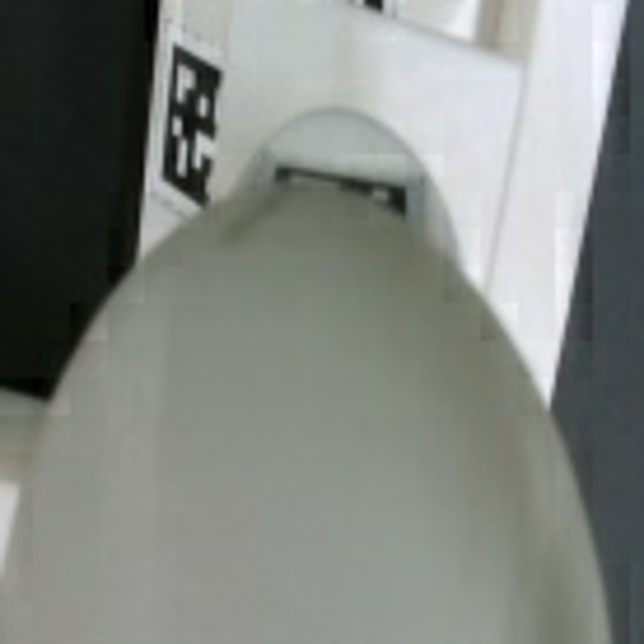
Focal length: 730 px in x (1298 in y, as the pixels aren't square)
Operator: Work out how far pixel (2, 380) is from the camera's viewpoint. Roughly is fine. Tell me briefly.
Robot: Measured from the camera, pixel (2, 380) is 200 mm away.
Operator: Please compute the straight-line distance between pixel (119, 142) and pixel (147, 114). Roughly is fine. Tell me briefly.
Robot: The distance from pixel (119, 142) to pixel (147, 114) is 9 mm.
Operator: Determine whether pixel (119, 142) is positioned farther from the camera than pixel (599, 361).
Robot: nope
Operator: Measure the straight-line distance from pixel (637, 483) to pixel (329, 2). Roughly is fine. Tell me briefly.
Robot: From pixel (637, 483) to pixel (329, 2) it is 148 mm.
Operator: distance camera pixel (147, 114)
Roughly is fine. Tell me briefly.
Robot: Pixel (147, 114) sits 193 mm from the camera.
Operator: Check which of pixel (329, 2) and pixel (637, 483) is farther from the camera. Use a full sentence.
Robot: Checking pixel (329, 2) against pixel (637, 483), the farther from the camera turns out to be pixel (637, 483).
